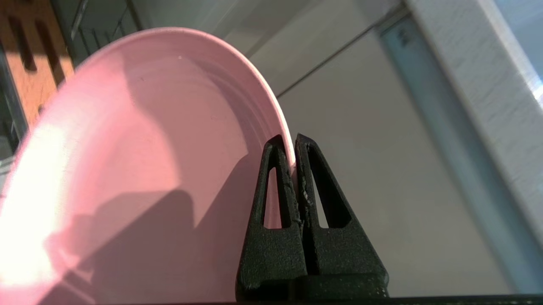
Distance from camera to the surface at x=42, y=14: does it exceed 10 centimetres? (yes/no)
Yes
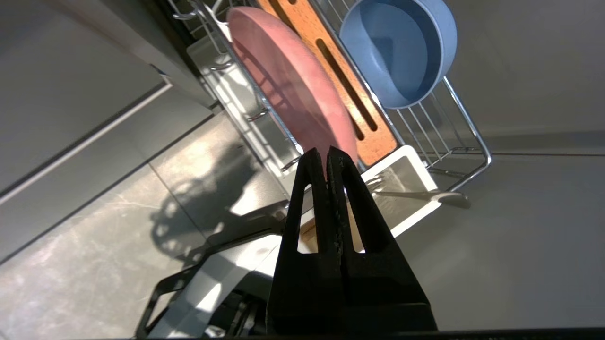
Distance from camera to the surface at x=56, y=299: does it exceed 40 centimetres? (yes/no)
Yes
